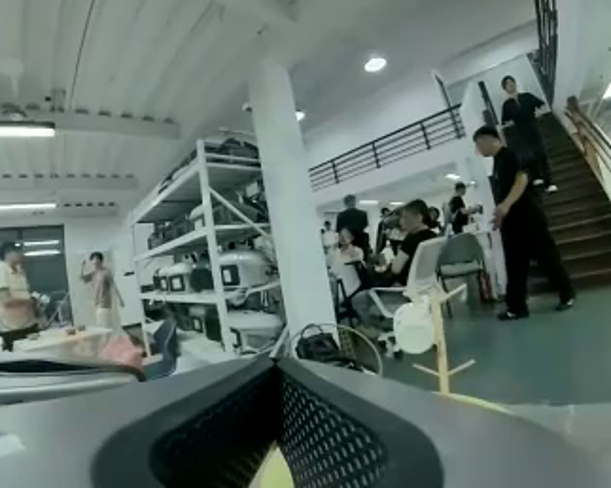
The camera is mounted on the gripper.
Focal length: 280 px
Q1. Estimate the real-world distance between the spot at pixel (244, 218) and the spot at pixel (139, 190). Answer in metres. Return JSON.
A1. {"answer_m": 3.58}

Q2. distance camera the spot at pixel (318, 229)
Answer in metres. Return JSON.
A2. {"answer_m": 2.00}

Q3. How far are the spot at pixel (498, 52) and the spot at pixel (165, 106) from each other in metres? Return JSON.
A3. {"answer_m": 8.01}

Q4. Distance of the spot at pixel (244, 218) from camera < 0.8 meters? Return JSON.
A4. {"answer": false}

